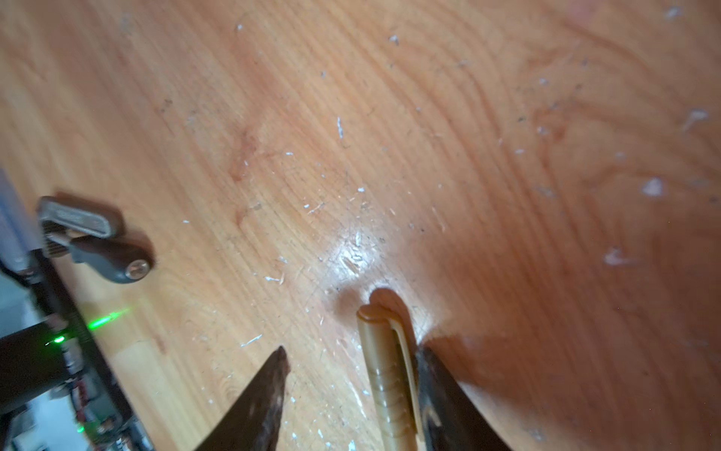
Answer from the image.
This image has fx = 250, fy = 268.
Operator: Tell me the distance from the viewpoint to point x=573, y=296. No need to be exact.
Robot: 7 cm
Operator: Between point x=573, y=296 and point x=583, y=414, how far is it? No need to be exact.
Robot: 4 cm
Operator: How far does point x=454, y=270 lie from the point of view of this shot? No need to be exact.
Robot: 9 cm
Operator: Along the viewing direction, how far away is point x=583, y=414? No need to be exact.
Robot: 8 cm
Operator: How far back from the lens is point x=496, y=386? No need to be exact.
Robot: 9 cm
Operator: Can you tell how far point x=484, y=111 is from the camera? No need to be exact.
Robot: 7 cm
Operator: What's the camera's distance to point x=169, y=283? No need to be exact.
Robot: 17 cm
